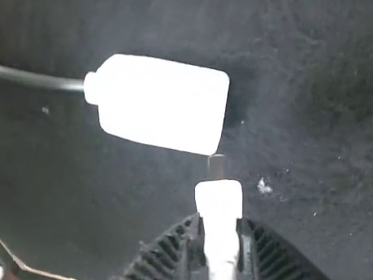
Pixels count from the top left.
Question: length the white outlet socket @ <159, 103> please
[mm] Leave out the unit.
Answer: 56

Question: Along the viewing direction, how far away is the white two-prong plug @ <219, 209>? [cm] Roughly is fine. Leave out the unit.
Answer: 13

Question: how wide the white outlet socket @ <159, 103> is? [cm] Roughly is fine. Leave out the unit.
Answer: 3

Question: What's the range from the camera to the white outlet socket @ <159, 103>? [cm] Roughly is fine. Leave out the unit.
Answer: 14

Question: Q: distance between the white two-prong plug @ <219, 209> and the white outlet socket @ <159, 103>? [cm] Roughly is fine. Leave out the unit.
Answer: 5

